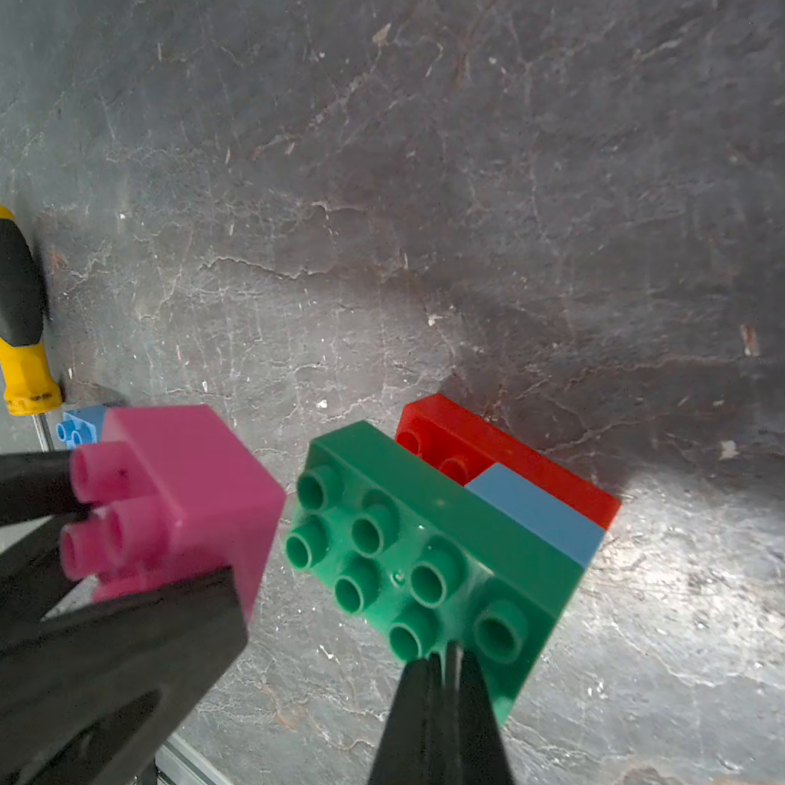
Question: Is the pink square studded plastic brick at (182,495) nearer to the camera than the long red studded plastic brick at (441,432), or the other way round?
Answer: the pink square studded plastic brick

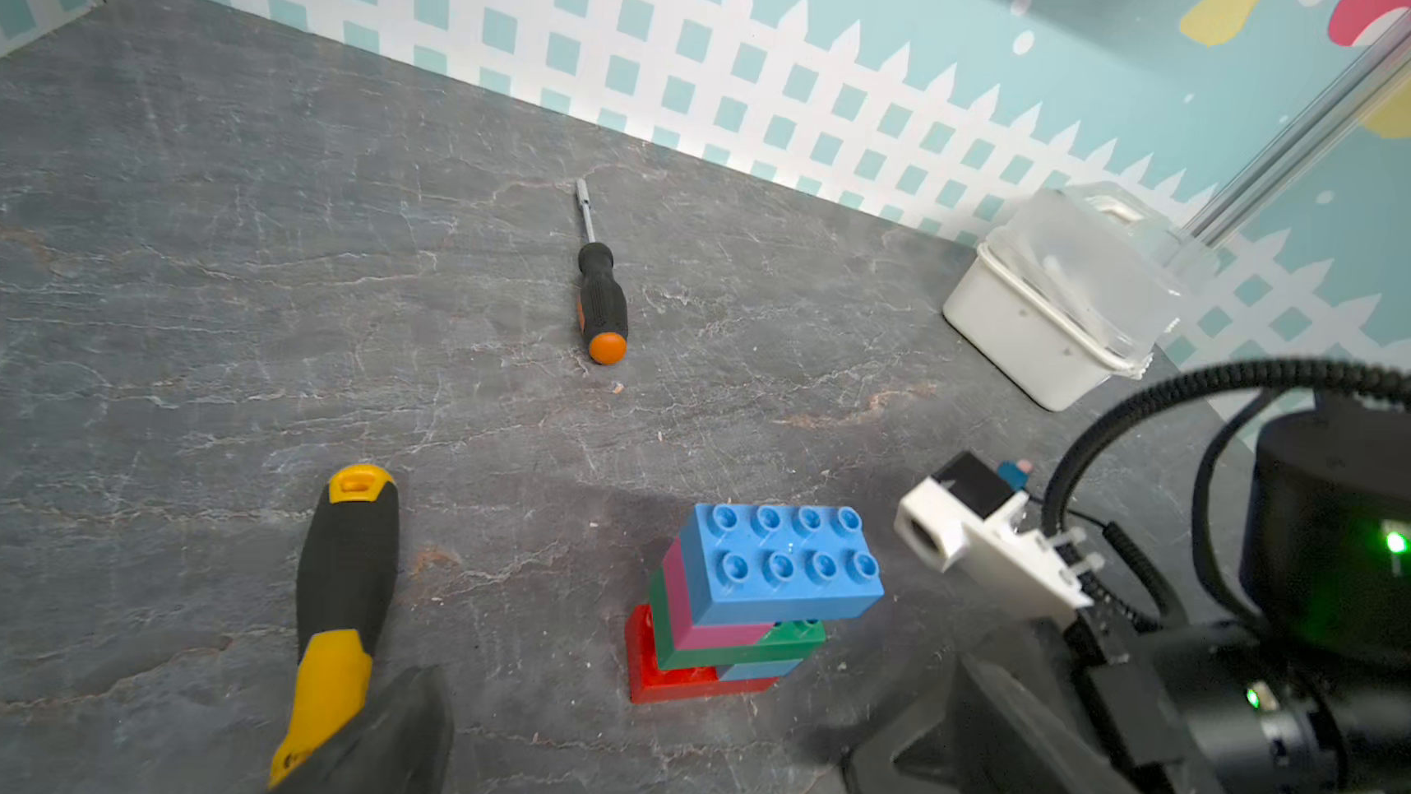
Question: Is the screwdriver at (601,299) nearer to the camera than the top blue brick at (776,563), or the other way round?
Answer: the top blue brick

